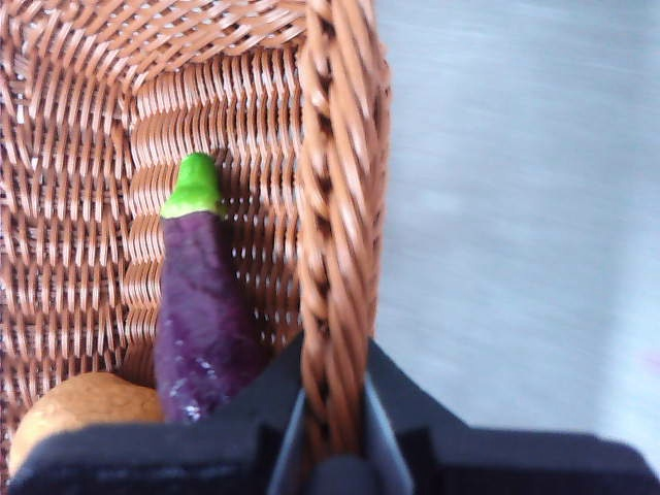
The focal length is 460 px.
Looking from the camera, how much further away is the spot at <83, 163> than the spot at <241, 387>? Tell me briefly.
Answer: Around 81 millimetres deeper.
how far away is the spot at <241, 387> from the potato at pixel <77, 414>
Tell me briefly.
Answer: About 68 millimetres.
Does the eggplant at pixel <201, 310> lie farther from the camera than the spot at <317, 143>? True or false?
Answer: True
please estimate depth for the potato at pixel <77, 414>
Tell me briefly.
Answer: That's 160 millimetres.
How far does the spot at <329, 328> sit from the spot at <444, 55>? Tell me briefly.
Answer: Just about 218 millimetres.
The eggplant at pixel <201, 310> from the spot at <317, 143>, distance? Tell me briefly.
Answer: Around 87 millimetres.
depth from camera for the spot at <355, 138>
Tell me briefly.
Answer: Roughly 84 millimetres from the viewpoint.
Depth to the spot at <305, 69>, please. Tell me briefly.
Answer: Roughly 88 millimetres from the viewpoint.
